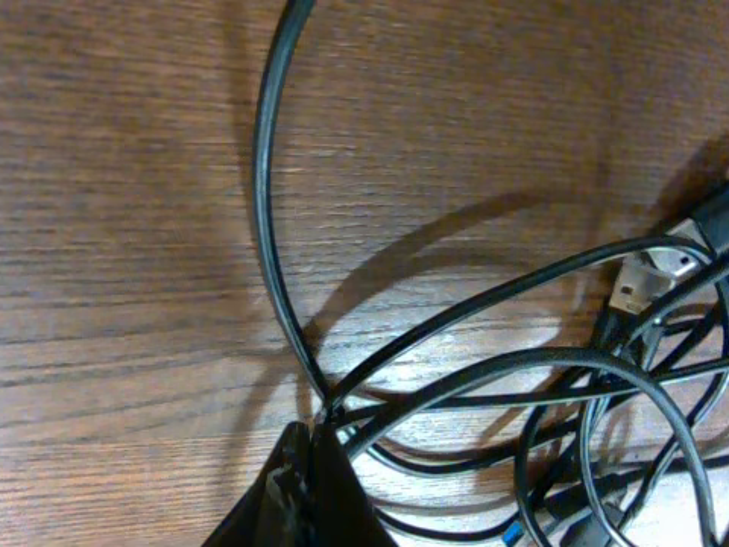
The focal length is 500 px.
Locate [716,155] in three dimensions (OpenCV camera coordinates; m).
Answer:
(0.088, -0.030, 0.131)

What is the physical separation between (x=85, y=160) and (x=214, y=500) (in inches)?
3.52

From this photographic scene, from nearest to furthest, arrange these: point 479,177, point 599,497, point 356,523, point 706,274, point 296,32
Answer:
1. point 356,523
2. point 296,32
3. point 479,177
4. point 706,274
5. point 599,497

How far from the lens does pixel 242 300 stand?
0.102 metres

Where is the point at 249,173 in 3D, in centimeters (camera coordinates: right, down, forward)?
(-2.2, -1.9, 9.1)

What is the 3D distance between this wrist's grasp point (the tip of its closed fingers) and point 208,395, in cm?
3.0

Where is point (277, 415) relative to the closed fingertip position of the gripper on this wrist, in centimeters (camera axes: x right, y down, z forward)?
(-1.2, 0.0, 2.3)

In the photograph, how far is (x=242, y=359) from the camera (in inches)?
4.25

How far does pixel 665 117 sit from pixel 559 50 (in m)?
0.036

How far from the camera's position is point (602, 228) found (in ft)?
0.421

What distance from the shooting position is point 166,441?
4.34 inches

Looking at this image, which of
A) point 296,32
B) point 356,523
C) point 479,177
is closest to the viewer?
point 356,523

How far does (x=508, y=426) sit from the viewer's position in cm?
15.0

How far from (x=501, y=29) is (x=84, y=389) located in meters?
0.111

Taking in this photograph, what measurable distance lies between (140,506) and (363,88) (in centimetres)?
10.9

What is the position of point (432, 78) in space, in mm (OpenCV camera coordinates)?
(13, -38, 96)

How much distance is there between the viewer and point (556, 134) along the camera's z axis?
112 millimetres

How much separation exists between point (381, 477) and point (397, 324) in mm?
51

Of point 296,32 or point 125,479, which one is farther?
point 125,479

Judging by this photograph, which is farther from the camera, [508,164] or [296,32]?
[508,164]

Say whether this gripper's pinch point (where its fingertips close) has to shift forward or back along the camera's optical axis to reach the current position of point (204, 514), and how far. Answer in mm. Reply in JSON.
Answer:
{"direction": "forward", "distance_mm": 29}

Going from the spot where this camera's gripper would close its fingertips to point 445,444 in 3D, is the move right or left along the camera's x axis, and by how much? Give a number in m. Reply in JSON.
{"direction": "right", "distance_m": 0.033}

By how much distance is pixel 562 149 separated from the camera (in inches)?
4.49

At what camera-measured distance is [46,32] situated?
0.233 ft

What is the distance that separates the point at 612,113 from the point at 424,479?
0.109m

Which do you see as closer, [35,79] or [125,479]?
[35,79]

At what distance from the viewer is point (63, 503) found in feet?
0.354
